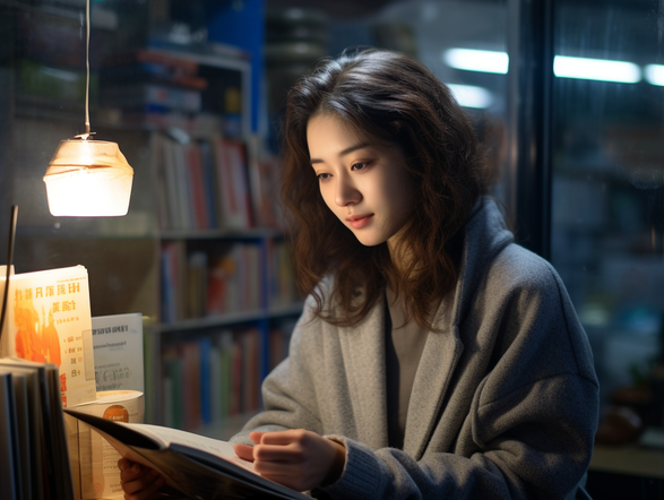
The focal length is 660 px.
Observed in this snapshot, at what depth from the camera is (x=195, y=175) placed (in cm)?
282

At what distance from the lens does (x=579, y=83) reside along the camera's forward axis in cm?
175

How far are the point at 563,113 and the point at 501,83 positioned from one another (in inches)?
19.2

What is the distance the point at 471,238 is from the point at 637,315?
1.07 meters

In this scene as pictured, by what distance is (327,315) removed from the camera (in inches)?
53.9

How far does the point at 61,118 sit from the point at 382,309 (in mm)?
700

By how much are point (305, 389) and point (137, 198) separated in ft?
1.85

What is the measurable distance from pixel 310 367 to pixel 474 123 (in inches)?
24.0

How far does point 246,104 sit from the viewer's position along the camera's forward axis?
2.99 meters

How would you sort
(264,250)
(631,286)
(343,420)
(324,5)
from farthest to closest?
(324,5) → (264,250) → (631,286) → (343,420)

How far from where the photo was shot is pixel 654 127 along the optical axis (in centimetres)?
144

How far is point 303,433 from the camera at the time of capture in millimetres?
910

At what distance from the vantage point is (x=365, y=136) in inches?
44.0

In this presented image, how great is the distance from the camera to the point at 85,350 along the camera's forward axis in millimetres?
1063

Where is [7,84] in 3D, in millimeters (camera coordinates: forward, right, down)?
(1184, -582, -297)

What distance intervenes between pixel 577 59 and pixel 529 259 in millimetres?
827

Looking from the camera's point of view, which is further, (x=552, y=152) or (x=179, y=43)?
(x=179, y=43)

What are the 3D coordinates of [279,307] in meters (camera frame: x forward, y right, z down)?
(3.31, -0.26, 0.29)

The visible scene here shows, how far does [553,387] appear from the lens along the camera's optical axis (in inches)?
41.8

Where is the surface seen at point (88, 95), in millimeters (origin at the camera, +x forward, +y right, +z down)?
(1244, -459, -292)

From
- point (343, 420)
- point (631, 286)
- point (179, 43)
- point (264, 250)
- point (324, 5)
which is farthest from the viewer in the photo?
point (324, 5)

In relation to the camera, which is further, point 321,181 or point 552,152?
point 552,152

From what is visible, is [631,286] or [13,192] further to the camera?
[631,286]
